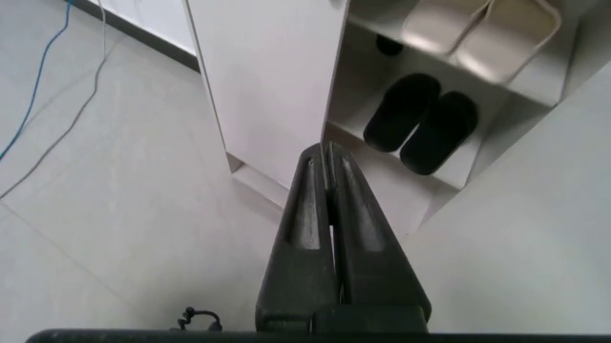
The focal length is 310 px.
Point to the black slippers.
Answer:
(419, 112)

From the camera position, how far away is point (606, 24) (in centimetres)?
33.8

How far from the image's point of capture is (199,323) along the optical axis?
2.359ft
